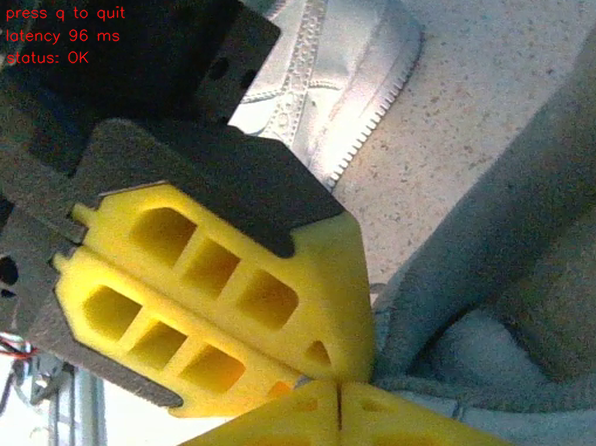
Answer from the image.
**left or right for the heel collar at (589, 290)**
Right

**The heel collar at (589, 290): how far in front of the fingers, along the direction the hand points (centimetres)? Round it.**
6 cm

